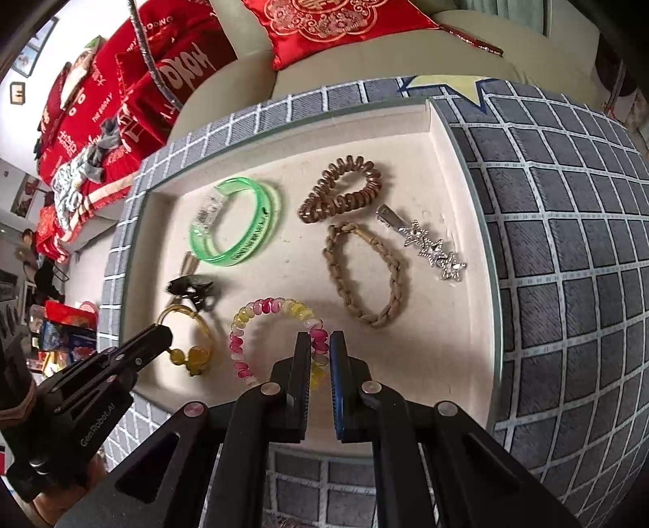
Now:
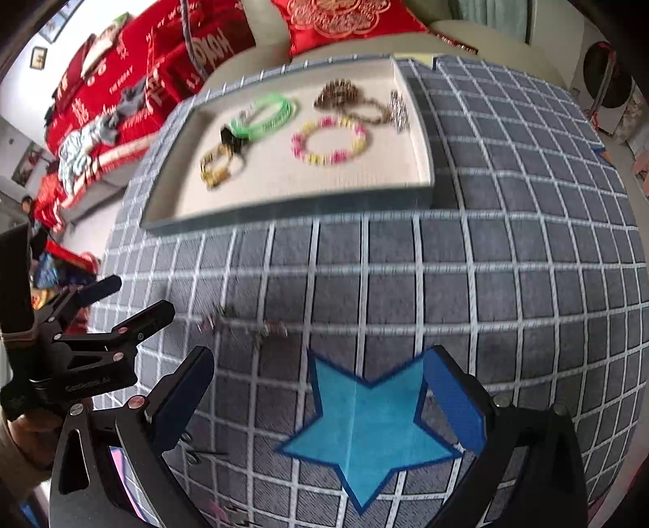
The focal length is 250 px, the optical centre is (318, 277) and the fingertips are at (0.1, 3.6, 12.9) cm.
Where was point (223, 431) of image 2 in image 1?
out of view
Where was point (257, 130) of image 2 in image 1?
[226, 262]
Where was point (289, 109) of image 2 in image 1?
[268, 211]
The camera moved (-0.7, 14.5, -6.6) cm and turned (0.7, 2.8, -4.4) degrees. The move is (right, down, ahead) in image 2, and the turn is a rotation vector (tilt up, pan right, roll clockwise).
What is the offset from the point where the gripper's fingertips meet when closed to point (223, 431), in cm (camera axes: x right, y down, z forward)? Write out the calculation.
Same point in image 1: out of view, so can't triangulate
Estimated depth ≈ 17.0 cm
Right of the camera ≈ -8.0 cm
Down from the camera ≈ 13.0 cm
Offset = (right, down, depth) - fingertips = (-8.0, 13.0, 17.0) - (0.1, 3.6, 12.9) = (-8.1, 9.4, 4.1) cm
Between the fingers? no
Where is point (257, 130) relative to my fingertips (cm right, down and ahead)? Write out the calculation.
Same point in image 1: (226, 262)
Lens distortion: too large to triangulate
Estimated depth ≈ 23.6 cm
Right of the camera ≈ -6.6 cm
Down from the camera ≈ -16.1 cm
Offset = (right, down, depth) - fingertips = (-6.6, -16.1, 23.6) - (0.1, 3.6, 12.9) = (-6.7, -19.7, 10.7) cm
Between the fingers? no
